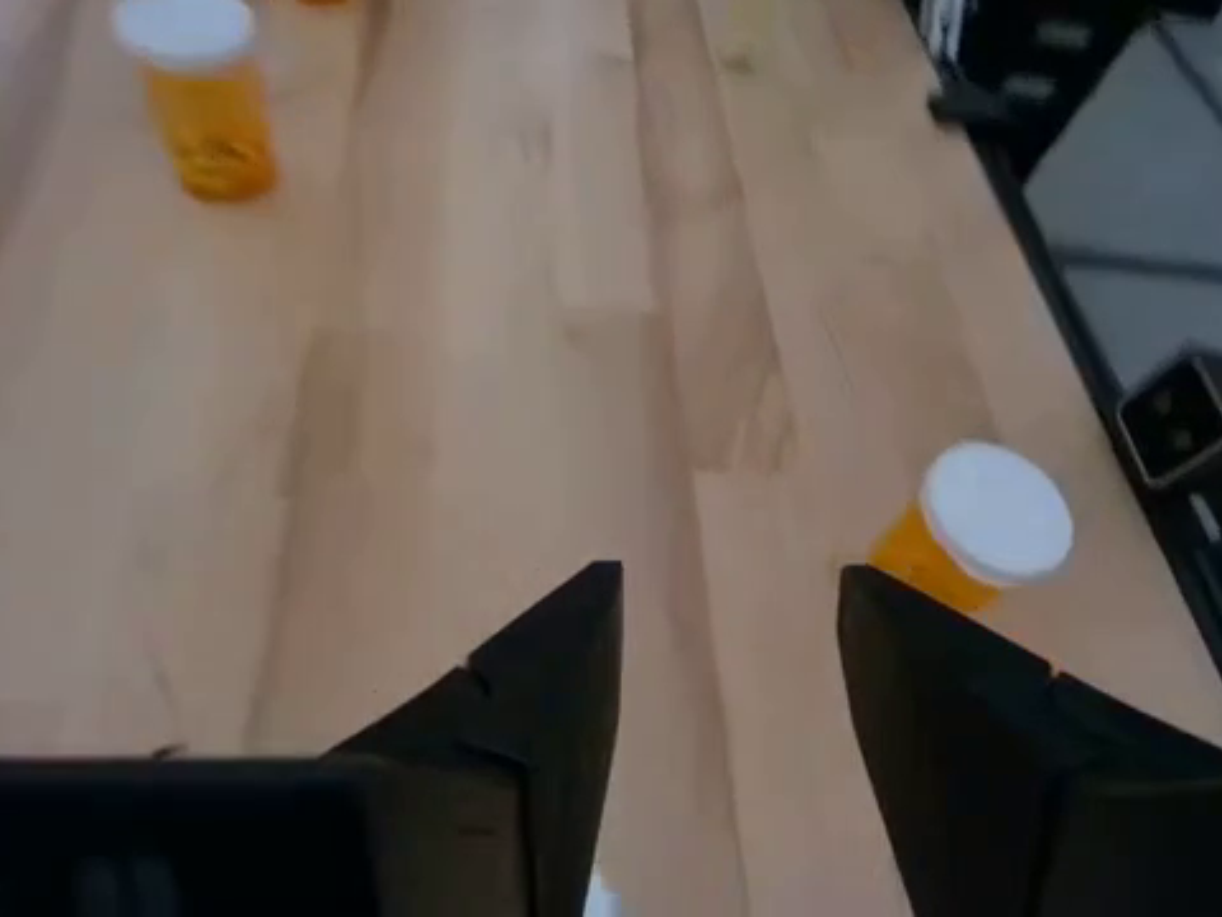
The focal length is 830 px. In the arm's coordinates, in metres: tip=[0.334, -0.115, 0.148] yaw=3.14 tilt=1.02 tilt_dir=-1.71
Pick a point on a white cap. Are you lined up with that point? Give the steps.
White cap: pixel (994, 500)
Where the gripper would land, going straight down: (593, 866)
Error right in the picture ≈ 0.106 m
Error up in the picture ≈ 0.090 m
Picture right, in the arm's axes = (cos(yaw), sin(yaw)) = (cos(3.14), sin(3.14)) = (-1.000, 0.002)
Picture up, in the arm's axes = (-sin(yaw), cos(yaw)) = (-0.002, -1.000)
Move = error right * picture right + error up * picture up = 0.106 * (-1.000, 0.002) + 0.090 * (-0.002, -1.000) = (-0.106, -0.090) m
Target = tip + move = (0.334, -0.115) + (-0.106, -0.090) = (0.228, -0.205) m
Length of the move = sqrt((-0.106)^2 + (-0.090)^2) = 0.139 m
Lined up (within 0.02 m)? 0.139 >= 0.02, so no
